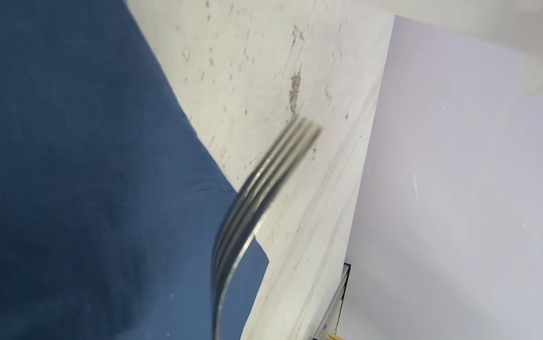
Work out how far point (x=323, y=42) is from point (x=102, y=74).
1. 30.6 inches 2. 7.1 inches 3. 14.7 inches
2. 7.1 inches

Give the depth of point (x=418, y=79) relative to the camera.
1. 20.5 inches 2. 11.1 inches 3. 70.9 inches 4. 38.2 inches
1. 20.5 inches

Depth reading at point (x=497, y=289)?
1. 14.5 inches 2. 36.0 inches 3. 9.2 inches 4. 22.9 inches
4. 22.9 inches

Give me the range from the camera to point (x=102, y=74).
1. 1.8 inches 2. 0.7 inches 3. 1.2 inches 4. 2.8 inches
4. 2.8 inches

I'd like to know the distance between point (x=492, y=323) and point (x=497, y=289).
1. 1.3 inches 2. 2.8 inches
2. 2.8 inches

How far does the camera sit from point (x=323, y=42)?
1. 17.3 inches 2. 65.5 inches 3. 33.7 inches 4. 8.9 inches
4. 8.9 inches

Can you tell me whether point (x=164, y=304) or point (x=148, y=14) is closer to the camera?
1. point (x=148, y=14) 2. point (x=164, y=304)
1. point (x=148, y=14)

